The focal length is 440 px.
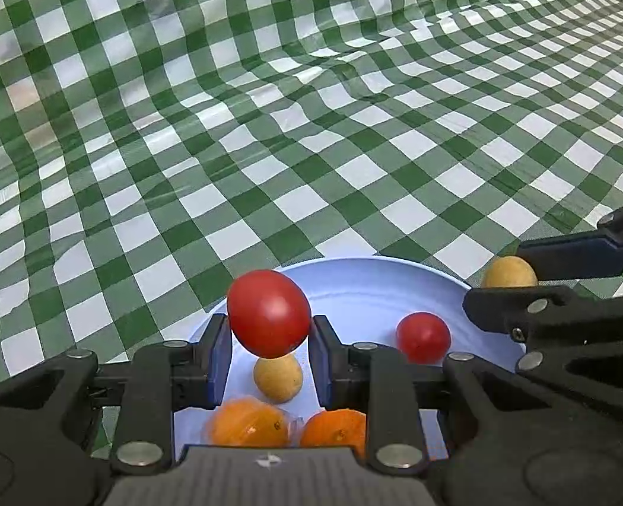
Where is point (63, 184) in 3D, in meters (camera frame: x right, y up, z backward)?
(-0.260, 0.068, -0.406)

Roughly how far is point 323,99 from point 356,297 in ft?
0.86

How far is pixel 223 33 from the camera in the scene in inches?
19.66

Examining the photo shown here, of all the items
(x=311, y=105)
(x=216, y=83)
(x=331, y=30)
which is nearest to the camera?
(x=311, y=105)

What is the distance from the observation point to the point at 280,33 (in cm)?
53.9

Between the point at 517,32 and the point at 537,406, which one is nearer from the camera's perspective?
the point at 537,406

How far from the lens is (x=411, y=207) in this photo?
346 mm

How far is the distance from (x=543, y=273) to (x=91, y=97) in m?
0.49

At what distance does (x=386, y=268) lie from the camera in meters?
0.27

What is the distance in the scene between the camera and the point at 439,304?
26.2 centimetres

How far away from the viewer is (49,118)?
16.76 inches

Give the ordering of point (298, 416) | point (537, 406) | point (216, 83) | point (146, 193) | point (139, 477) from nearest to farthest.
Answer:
point (139, 477)
point (537, 406)
point (298, 416)
point (146, 193)
point (216, 83)

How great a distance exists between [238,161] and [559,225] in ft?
0.95

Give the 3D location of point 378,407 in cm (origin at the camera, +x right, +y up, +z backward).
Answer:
(1.3, -2.9, -7.9)

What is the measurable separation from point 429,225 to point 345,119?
0.16m

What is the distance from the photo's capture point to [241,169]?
0.39 meters

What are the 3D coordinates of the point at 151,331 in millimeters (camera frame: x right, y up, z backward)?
(-109, -55, -285)

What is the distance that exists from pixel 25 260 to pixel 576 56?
749 millimetres

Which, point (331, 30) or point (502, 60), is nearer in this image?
point (502, 60)

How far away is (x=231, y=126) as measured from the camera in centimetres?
44.1

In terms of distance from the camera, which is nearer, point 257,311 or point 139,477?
point 139,477

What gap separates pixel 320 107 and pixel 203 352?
1.262 ft

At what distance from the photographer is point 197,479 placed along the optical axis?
2.22 inches
